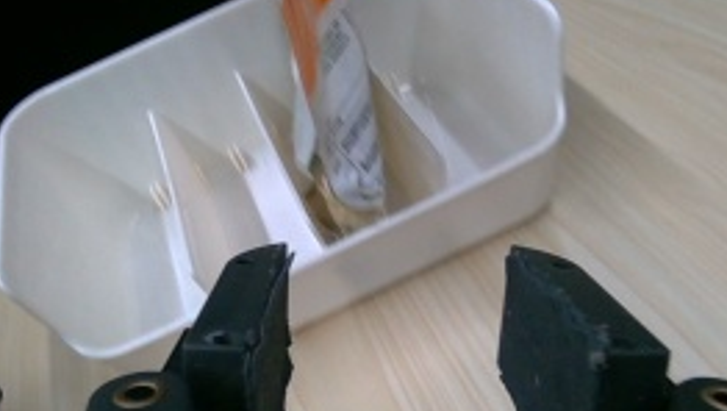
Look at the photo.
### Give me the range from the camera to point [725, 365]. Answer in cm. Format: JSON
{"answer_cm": 22}

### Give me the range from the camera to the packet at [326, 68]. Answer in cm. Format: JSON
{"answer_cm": 25}

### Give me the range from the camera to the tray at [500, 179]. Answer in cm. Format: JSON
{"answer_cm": 25}

